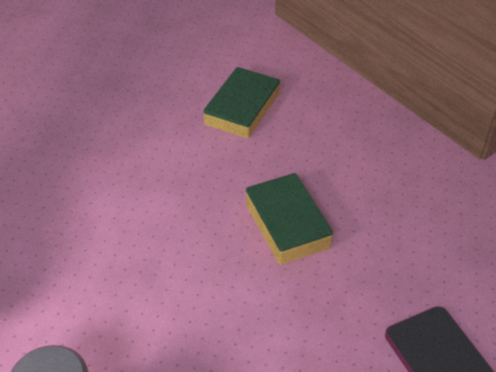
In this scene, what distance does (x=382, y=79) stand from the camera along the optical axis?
1.067m

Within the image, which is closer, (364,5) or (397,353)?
(397,353)

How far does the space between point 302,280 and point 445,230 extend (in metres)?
0.183

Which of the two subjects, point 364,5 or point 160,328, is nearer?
point 160,328

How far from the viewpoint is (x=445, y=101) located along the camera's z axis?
987 mm

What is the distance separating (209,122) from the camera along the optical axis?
3.345 feet

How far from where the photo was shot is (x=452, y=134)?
1005 mm

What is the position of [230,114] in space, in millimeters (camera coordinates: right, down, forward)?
(-22, -92, 1005)

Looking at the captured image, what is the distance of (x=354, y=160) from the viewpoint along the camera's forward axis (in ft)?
3.231

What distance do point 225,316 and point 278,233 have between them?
0.110 meters

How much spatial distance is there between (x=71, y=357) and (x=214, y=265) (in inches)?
9.88

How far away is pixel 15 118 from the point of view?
1.036m

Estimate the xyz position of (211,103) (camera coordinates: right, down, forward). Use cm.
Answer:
(-4.7, -10.8, 101.9)

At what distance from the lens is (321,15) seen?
110.9cm

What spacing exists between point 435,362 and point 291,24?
1.944 ft

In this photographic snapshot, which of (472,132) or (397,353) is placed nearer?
(397,353)

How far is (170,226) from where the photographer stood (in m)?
0.910
